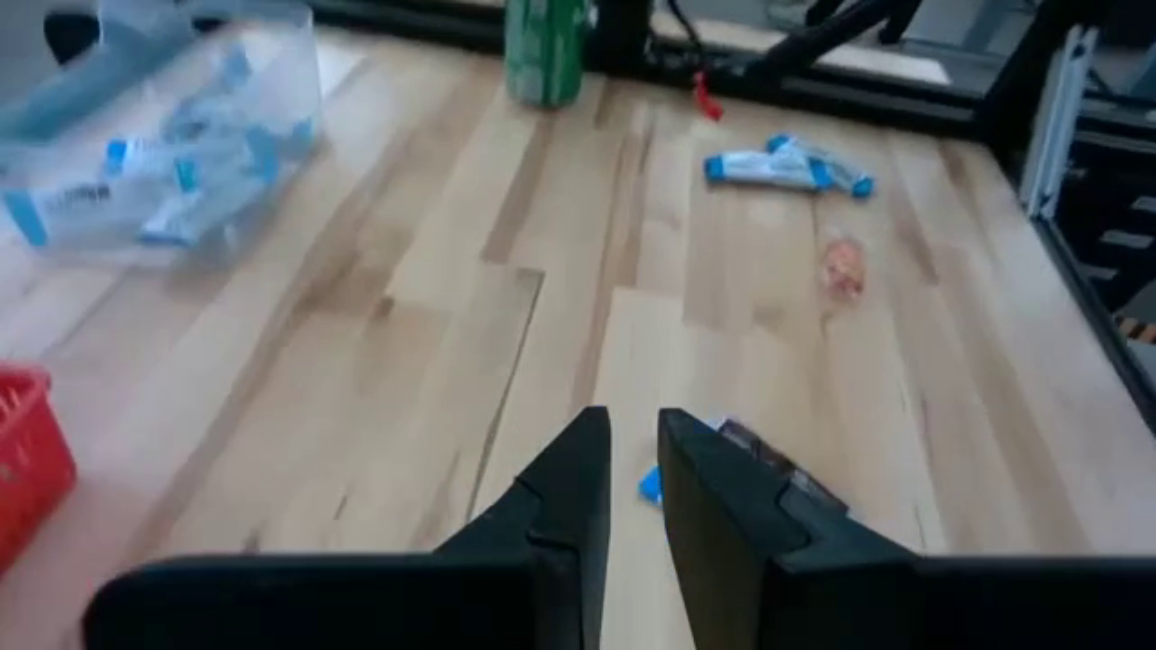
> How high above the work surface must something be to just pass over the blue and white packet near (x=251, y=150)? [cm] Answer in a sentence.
The top of the blue and white packet near (x=251, y=150) is 3.2 cm above the work surface.
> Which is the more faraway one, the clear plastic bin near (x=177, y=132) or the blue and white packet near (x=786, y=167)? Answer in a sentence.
In terms of distance to the camera, between the clear plastic bin near (x=177, y=132) and the blue and white packet near (x=786, y=167) the larger belongs to the blue and white packet.
